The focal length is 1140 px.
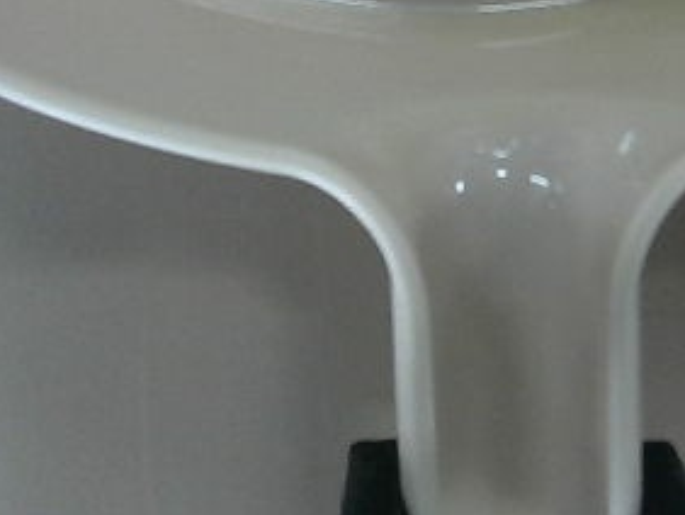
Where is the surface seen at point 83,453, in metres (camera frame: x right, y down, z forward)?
(-0.050, 0.038, 0.225)

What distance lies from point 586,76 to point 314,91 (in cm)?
4.2

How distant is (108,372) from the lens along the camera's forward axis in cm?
22.0

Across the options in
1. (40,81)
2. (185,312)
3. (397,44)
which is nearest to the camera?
(40,81)

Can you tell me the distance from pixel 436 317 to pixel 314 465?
8.4 centimetres

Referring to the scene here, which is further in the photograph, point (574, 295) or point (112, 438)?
point (112, 438)

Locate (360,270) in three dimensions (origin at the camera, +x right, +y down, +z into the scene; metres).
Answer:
(0.003, 0.002, 0.211)

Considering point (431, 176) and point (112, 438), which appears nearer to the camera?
point (431, 176)

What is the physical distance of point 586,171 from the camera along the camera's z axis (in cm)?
14.7

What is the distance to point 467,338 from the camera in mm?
151

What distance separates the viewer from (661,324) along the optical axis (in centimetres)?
21.1

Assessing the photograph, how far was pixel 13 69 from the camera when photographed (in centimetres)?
14.0

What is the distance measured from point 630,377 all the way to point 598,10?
0.242 feet

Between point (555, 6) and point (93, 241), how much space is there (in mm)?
93

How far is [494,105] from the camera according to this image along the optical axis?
0.157m

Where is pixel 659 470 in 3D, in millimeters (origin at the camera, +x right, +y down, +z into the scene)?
(40, 27, 143)

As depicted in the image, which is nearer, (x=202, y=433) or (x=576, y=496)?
(x=576, y=496)

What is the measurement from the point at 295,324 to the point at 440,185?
0.071 m

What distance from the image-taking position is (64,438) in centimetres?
22.5

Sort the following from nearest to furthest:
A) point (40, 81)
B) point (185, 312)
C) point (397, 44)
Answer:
point (40, 81), point (397, 44), point (185, 312)

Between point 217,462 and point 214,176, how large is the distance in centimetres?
5.8

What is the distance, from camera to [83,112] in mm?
138

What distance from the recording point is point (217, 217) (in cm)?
20.8
